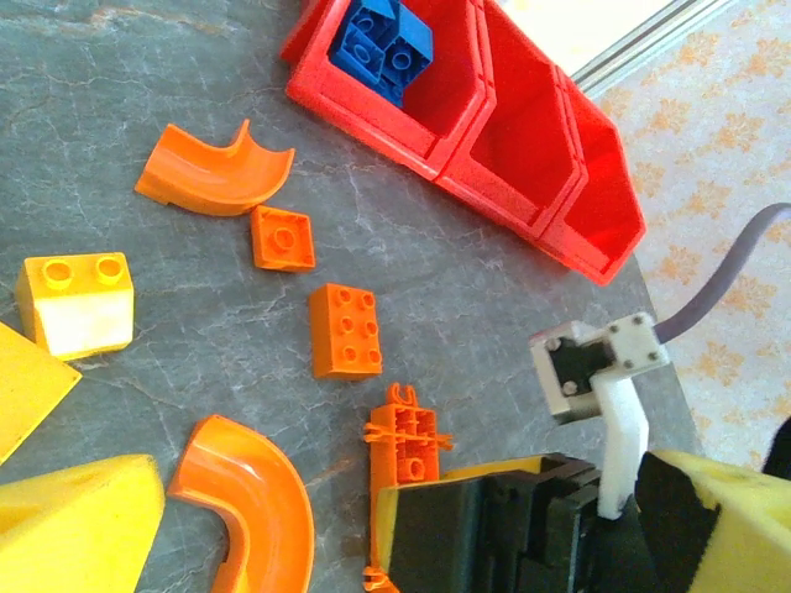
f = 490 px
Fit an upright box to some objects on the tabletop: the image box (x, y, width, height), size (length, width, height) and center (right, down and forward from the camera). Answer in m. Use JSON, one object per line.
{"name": "orange curved track piece", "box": [135, 120, 160, 96], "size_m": [0.064, 0.062, 0.019], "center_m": [-0.090, -0.064, 0.249]}
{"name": "orange toy connector", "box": [309, 284, 74, 95], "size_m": [0.049, 0.032, 0.023], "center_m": [-0.028, 0.021, 0.262]}

